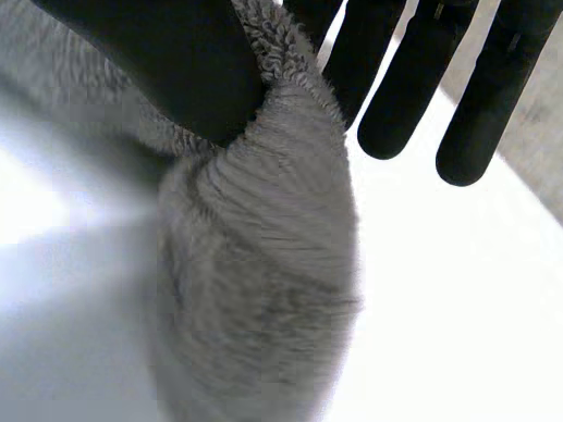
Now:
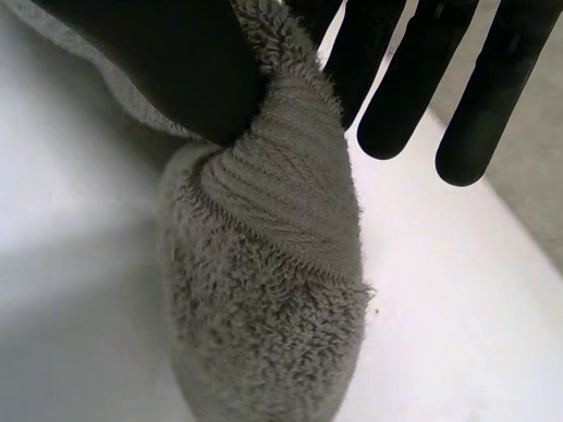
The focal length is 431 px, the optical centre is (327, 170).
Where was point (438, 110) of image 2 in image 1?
hidden
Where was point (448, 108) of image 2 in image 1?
hidden
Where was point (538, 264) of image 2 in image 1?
out of view
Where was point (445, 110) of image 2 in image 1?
hidden
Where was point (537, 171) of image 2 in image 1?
out of view
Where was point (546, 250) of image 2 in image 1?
out of view
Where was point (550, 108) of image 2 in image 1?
out of view
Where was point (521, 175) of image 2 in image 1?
out of view
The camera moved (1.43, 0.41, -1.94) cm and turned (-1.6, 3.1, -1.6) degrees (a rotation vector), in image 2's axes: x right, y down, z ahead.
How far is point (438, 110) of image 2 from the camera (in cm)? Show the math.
Match in image 1: hidden, so can't triangulate
Depth by eye: about 62.4 cm
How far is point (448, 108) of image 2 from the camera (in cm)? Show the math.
Match in image 1: hidden, so can't triangulate
Depth by eye: about 61.8 cm
